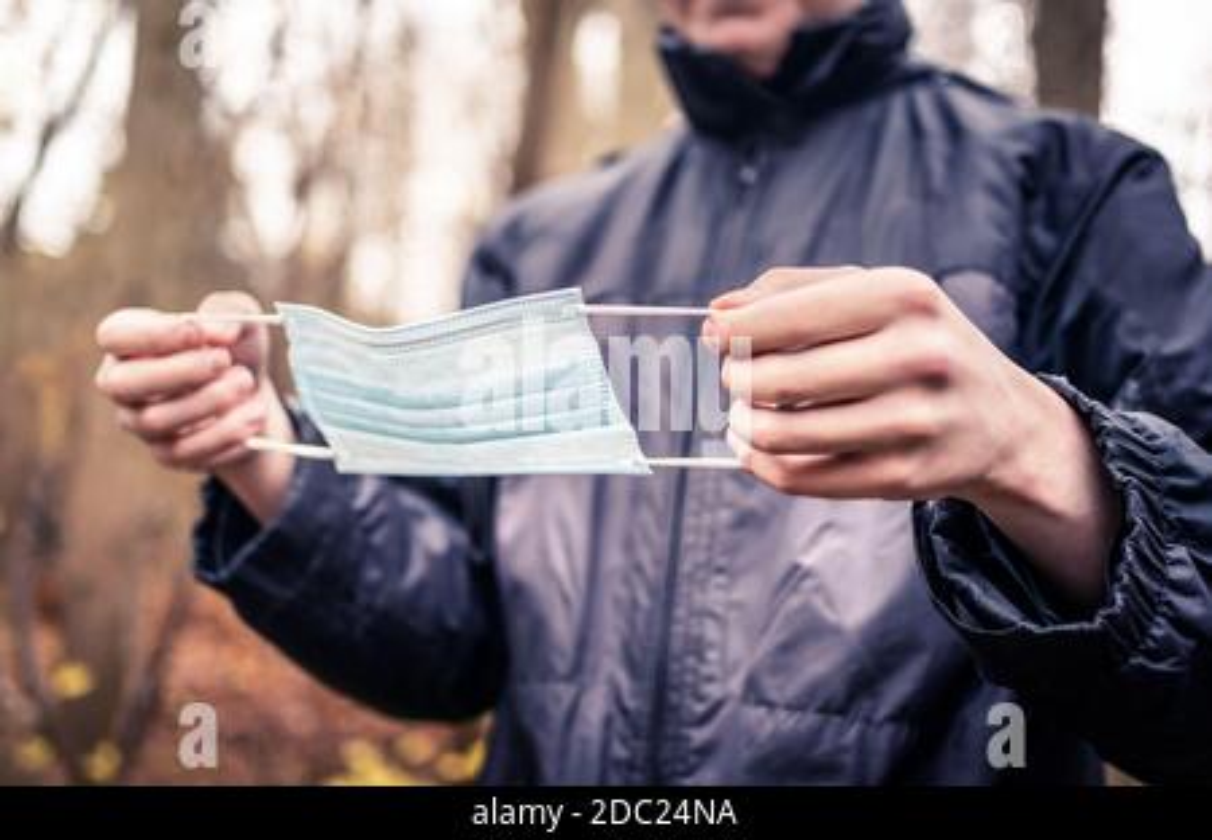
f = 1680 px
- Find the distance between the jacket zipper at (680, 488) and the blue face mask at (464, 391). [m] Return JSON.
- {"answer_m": 0.246}
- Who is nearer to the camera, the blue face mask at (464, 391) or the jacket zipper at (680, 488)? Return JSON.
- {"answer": "blue face mask"}
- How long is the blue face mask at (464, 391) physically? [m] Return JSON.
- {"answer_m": 0.167}
